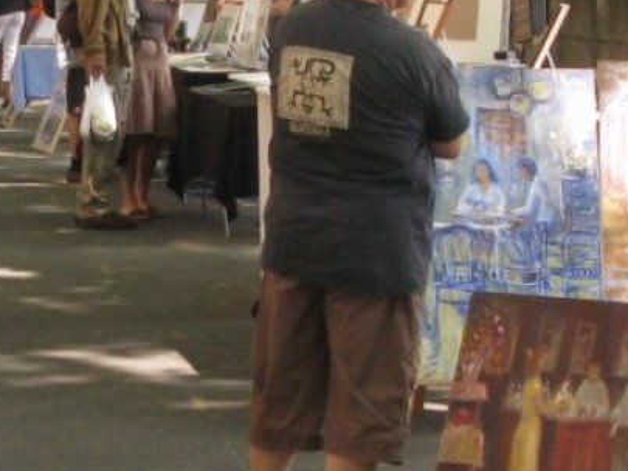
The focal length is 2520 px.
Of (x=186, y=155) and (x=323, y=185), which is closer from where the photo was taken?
(x=323, y=185)

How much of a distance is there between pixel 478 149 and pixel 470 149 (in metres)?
0.03

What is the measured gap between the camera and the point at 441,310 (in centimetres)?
916

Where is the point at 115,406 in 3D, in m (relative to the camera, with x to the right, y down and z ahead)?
(-0.76, 0.66, 9.67)

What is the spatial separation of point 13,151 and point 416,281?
1449 cm

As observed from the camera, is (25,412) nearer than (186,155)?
Yes

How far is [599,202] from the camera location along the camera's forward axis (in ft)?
27.9

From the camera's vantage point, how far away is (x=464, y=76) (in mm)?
8907

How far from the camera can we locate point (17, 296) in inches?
493

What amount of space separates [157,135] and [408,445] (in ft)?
21.8

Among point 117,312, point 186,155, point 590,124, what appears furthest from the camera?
point 186,155

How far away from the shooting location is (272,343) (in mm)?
7127

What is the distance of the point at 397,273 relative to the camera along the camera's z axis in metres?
6.92

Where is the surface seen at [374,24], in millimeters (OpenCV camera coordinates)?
(166, -580, 6906)

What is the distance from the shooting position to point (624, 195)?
794 cm

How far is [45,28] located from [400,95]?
19253 millimetres

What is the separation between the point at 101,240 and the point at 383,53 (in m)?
8.17

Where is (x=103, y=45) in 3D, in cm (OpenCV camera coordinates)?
(-124, -112, 1479)

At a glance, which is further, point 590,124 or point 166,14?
point 166,14

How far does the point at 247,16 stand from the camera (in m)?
17.0

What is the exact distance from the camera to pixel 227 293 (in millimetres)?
12629

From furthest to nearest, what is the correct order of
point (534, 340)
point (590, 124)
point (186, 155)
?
point (186, 155)
point (590, 124)
point (534, 340)

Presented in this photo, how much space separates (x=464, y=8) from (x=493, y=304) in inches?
174
